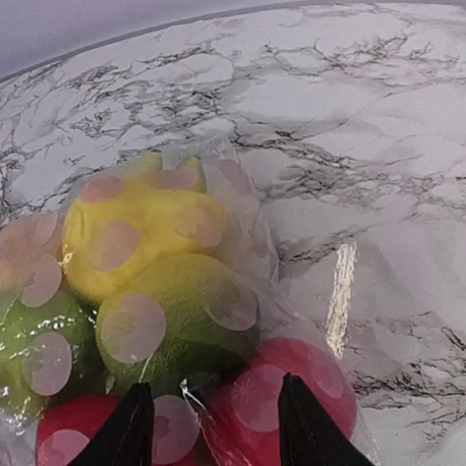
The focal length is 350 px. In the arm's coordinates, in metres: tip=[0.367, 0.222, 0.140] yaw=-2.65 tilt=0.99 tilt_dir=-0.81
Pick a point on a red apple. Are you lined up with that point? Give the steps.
Red apple: at (241, 424)
Where the gripper would land if lowered straight down: (246, 392)
Error right in the picture ≈ -0.002 m
Error up in the picture ≈ -0.012 m
Picture right, in the arm's axes = (cos(yaw), sin(yaw)) = (cos(-2.65), sin(-2.65)) = (-0.882, -0.472)
Picture up, in the arm's axes = (-sin(yaw), cos(yaw)) = (0.472, -0.882)
Move = error right · picture right + error up · picture up = -0.002 · (-0.882, -0.472) + (-0.012) · (0.472, -0.882) = (-0.004, 0.012) m
Target = tip + move = (0.367, 0.222) + (-0.004, 0.012) = (0.363, 0.234) m
Length of the move = √((-0.004)² + 0.012²) = 0.013 m
Lined up (within 0.02 m)? 0.013 < 0.02, so yes
